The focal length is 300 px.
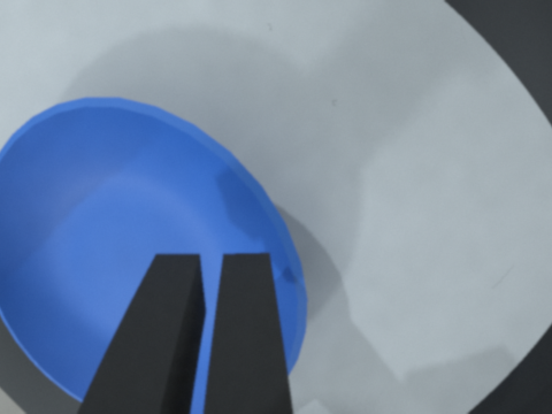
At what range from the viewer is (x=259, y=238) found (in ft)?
0.315

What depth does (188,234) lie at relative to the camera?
111 mm

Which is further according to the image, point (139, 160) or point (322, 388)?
point (322, 388)

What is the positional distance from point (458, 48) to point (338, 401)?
176mm

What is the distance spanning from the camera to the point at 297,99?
4.10 inches

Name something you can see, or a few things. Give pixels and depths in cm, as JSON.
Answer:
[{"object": "bowl", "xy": [108, 223], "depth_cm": 11.1}]

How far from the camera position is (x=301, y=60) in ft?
0.330

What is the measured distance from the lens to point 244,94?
104 mm

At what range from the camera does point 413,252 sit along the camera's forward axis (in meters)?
0.117

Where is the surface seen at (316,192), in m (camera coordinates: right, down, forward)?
(0.015, -0.005, 0.112)

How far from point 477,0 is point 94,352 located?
0.244 meters

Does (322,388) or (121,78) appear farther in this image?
(322,388)

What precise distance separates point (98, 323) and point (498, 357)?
0.223m

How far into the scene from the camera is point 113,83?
10.2 cm

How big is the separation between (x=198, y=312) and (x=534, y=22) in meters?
0.190

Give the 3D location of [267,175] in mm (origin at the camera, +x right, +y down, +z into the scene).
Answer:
(-3, -11, 110)

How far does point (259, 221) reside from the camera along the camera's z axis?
0.298 feet
